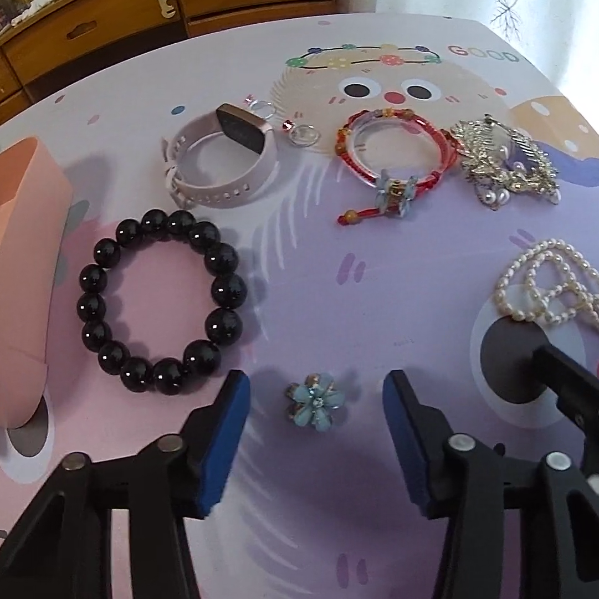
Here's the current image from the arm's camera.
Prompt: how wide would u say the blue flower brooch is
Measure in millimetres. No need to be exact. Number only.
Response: 22

